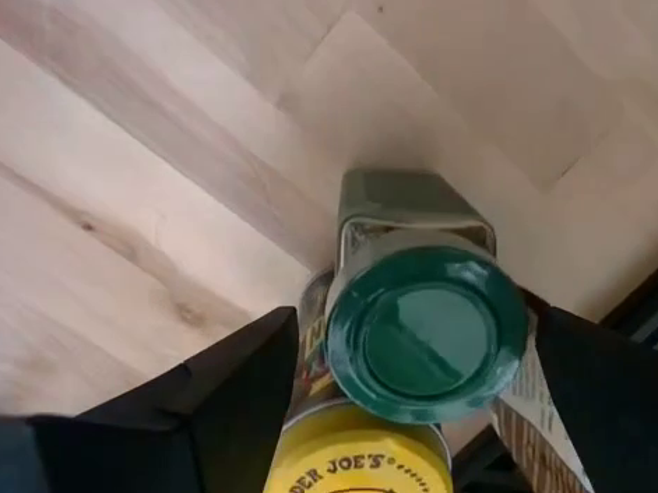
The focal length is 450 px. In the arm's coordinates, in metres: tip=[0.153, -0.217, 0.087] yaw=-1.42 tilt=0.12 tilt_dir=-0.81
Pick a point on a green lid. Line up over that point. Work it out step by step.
Green lid: pixel (423, 331)
Going straight down, the gripper lands at: (417, 333)
Gap right in the picture ~ 0.000 m
Gap up in the picture ~ 0.007 m
Picture right, in the arm's axes = (cos(yaw), sin(yaw)) = (cos(-1.42), sin(-1.42)) = (0.150, -0.989)
Picture up, in the arm's axes = (-sin(yaw), cos(yaw)) = (0.989, 0.150)
Move = gap right * picture right + gap up * picture up = 0.000 * (0.150, -0.989) + 0.007 * (0.989, 0.150) = (0.007, 0.001) m
New position = tip + move = (0.153, -0.217) + (0.007, 0.001) = (0.160, -0.216) m
Distance to move = sqrt(0.007**2 + 0.001**2) = 0.007 m
Lined up already (within 0.02 m)? 0.007 < 0.02, so yes
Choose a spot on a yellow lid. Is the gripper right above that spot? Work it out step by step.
Yellow lid: pixel (361, 464)
Going straight down, the gripper lands at: (417, 333)
Gap right in the picture ~ -0.014 m
Gap up in the picture ~ -0.030 m
Picture right, in the arm's axes = (cos(yaw), sin(yaw)) = (cos(-1.42), sin(-1.42)) = (0.150, -0.989)
Picture up, in the arm's axes = (-sin(yaw), cos(yaw)) = (0.989, 0.150)
Move = gap right * picture right + gap up * picture up = -0.014 * (0.150, -0.989) + (-0.030) * (0.989, 0.150) = (-0.032, 0.009) m
New position = tip + move = (0.153, -0.217) + (-0.032, 0.009) = (0.121, -0.208) m
Distance to move = sqrt((-0.032)**2 + 0.009**2) = 0.033 m
Lined up (within 0.02 m)? 0.033 >= 0.02, so no
